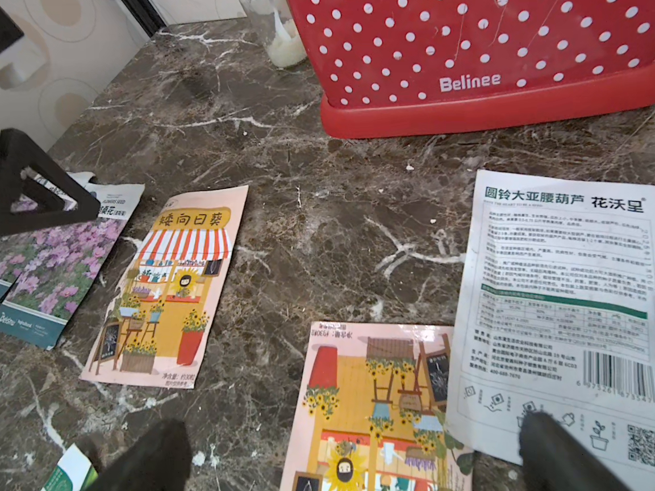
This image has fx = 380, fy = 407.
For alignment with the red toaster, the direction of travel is right.
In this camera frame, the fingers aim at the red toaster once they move up.
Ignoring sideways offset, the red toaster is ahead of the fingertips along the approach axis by 21 cm.
